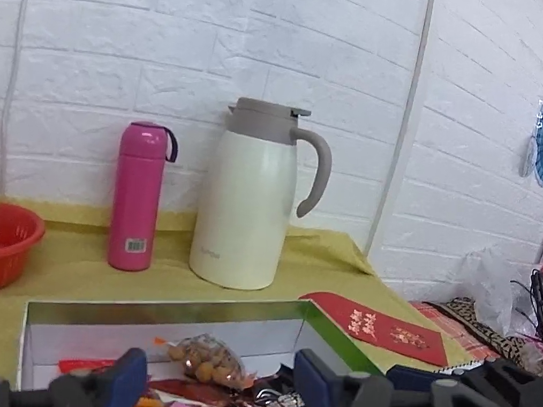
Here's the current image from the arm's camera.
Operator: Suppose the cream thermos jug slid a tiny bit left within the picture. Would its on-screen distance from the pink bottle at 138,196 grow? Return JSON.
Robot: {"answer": "no"}
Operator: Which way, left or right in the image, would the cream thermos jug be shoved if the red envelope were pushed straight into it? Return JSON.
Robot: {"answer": "left"}
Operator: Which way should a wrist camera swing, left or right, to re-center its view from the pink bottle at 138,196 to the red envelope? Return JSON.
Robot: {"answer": "right"}
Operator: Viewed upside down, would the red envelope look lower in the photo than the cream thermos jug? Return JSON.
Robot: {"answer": "no"}
